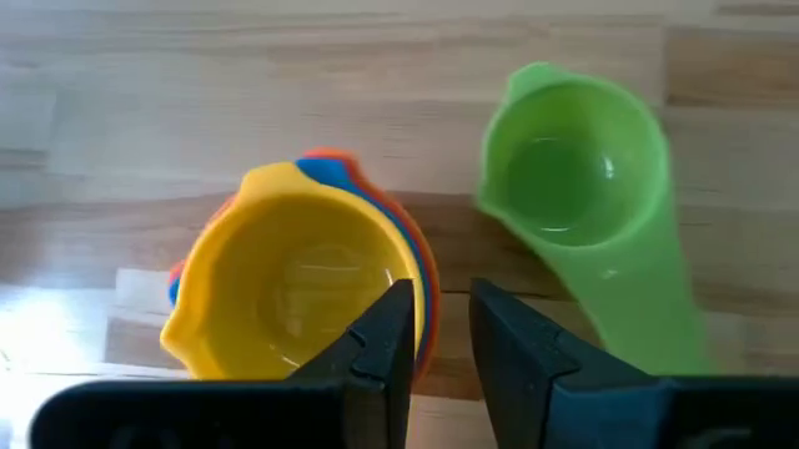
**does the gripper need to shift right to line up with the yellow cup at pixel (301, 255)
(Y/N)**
N.

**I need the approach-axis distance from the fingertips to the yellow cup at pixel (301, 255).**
3.8 centimeters.

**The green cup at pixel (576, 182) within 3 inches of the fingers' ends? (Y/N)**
N.

